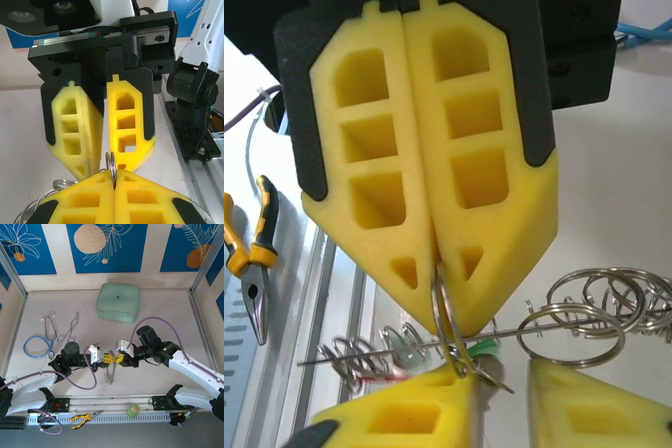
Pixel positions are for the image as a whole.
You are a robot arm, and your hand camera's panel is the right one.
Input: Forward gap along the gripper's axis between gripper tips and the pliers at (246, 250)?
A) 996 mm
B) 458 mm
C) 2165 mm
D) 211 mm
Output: D
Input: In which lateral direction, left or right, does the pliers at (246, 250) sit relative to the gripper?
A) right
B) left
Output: B
